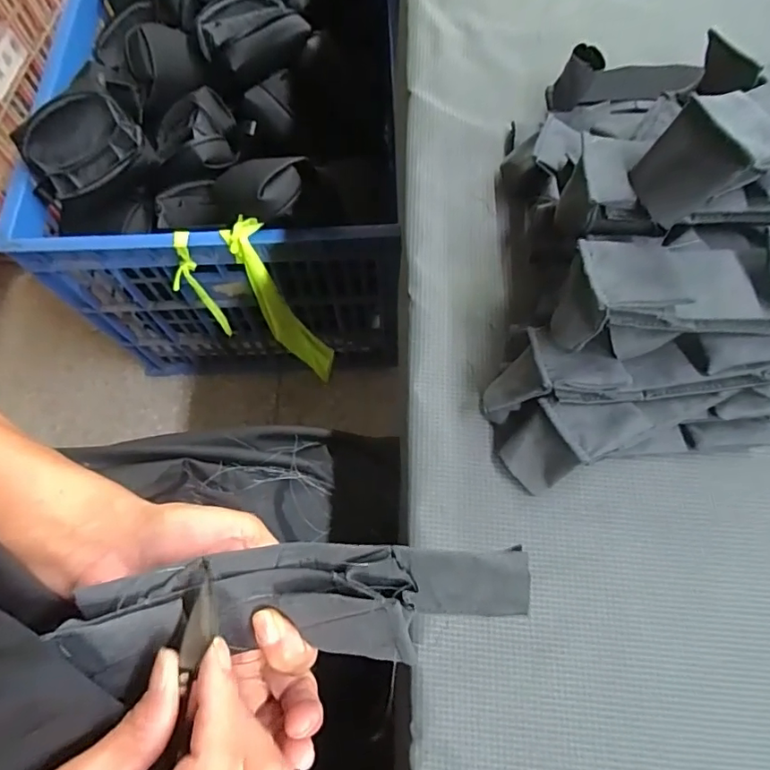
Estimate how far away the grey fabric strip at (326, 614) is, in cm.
21.8
